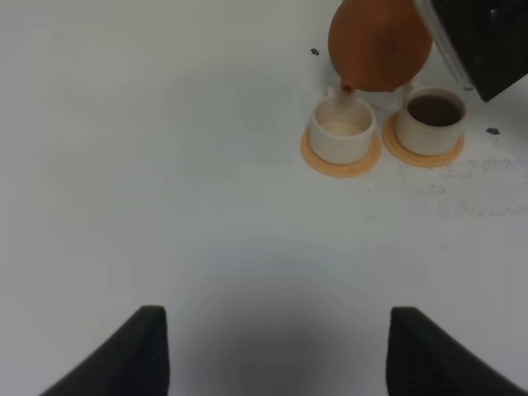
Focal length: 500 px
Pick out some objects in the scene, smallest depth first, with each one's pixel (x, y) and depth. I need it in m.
1. white cup: [418, 138]; 0.434 m
2. round wooden coaster: [363, 166]; 0.442 m
3. round wooden coaster: [391, 143]; 0.460 m
4. white cup: [341, 130]; 0.463 m

